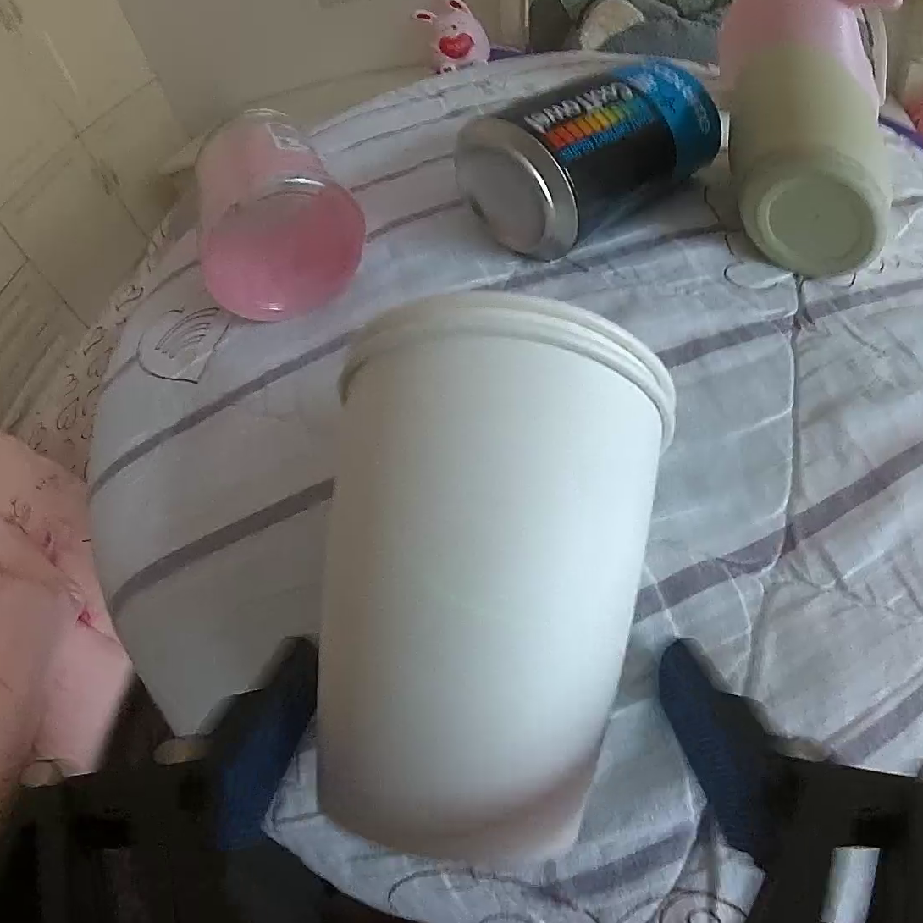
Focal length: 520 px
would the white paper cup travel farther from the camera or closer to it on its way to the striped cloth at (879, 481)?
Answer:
farther
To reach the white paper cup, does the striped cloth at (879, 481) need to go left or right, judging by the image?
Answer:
left
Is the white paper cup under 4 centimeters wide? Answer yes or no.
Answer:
No.
